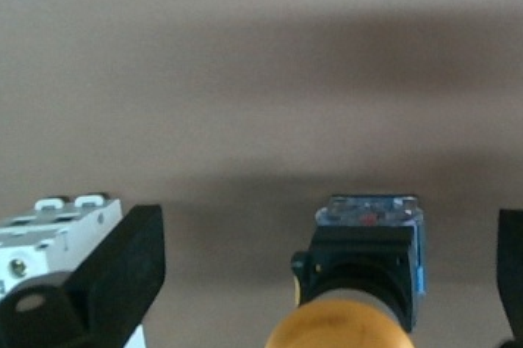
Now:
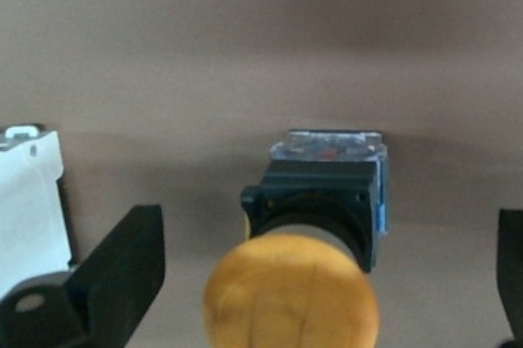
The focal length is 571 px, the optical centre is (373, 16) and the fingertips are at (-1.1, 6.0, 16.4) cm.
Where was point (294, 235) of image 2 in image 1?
[341, 299]
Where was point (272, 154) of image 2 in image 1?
[317, 220]
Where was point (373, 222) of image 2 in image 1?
[413, 284]
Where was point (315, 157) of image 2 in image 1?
[356, 223]
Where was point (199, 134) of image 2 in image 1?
[249, 199]
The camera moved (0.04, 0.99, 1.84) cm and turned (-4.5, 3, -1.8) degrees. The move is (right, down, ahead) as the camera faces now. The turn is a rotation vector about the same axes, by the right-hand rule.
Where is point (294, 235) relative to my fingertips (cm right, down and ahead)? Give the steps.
Match in image 1: (341, 299)
Lens distortion: small, but the point shifts too little to triangulate reliably
Depth by eye ≈ 12.2 cm
Right of the camera = (x − centre x) × depth / focal length = (294 − 373) × 12.2 / 571 = -1.7 cm
Down from the camera = (y − centre y) × depth / focal length = (235 − 16) × 12.2 / 571 = 4.7 cm
From the fingertips = (right, down, depth) − fingertips = (-1.7, 4.7, 12.2) − (-1.1, 6.0, 16.4) = (-0.6, -1.3, -4.2) cm
Between the fingers? maybe
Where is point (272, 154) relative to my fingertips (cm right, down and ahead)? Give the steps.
Match in image 1: (317, 220)
Lens distortion: small
Without the rotation = (317, 220) rotated by (4.5, -3, 1.8) degrees = (283, 170)
Parallax in y = 170 − 154 = 16 px
Pixels from centre = 170 − 16 = 154 px
Depth = (focal length × move down − pixels from centre × move ahead) / parallax = (571 × 0.99 − 154 × 1.84) / 16 = (565.29 − 283.36) / 16 = 281.93 / 16 = 17.6 cm
Right of the camera = (x − centre x) × depth / focal length = (272 − 373) × 17.6 / 571 = -3.1 cm
Down from the camera = (y − centre y) × depth / focal length = (154 − 16) × 17.6 / 571 = 4.3 cm
From the fingertips = (right, down, depth) − fingertips = (-3.1, 4.3, 17.6) − (-1.1, 6.0, 16.4) = (-2.0, -1.7, 1.2) cm
Between the fingers? maybe
